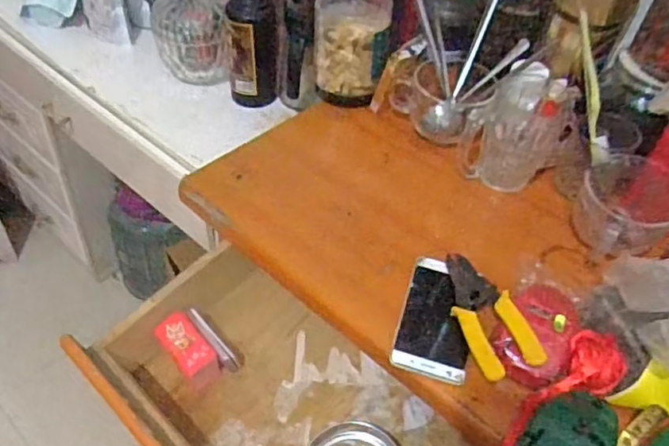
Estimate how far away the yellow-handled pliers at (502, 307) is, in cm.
58.9
